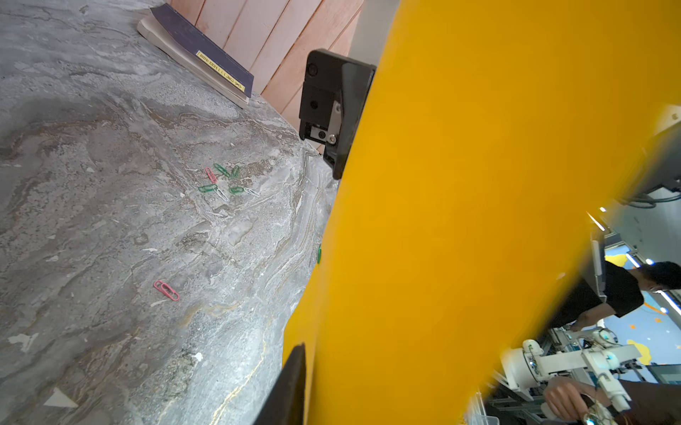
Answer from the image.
<question>Along the approach axis only, how far from the fingertips to the red paperclip located at <164, 285>? (Unit: m)</question>
<answer>0.129 m.</answer>
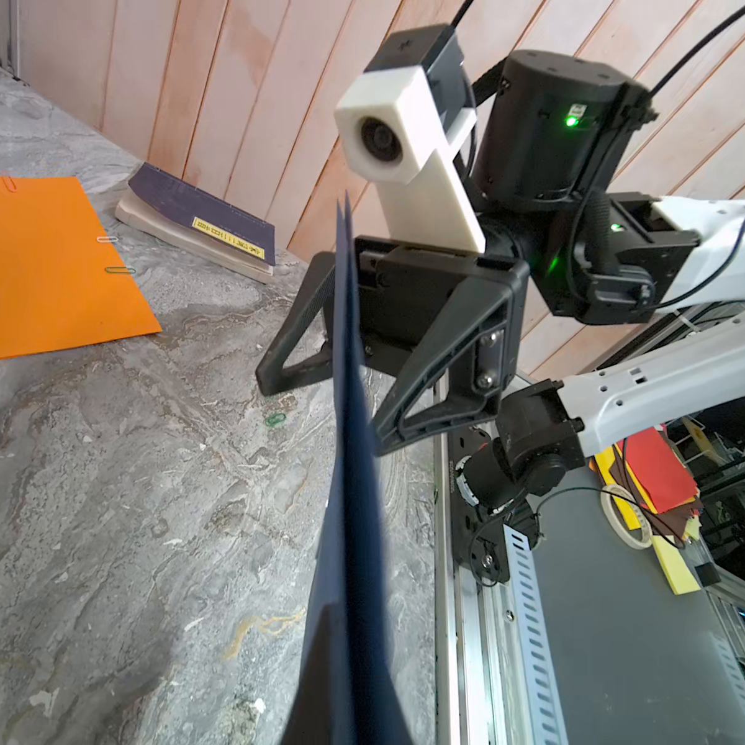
<question>Along the approach axis only, how far from the fingertips to the orange document located at <17, 259>? (Unit: m)</question>
<answer>0.315 m.</answer>
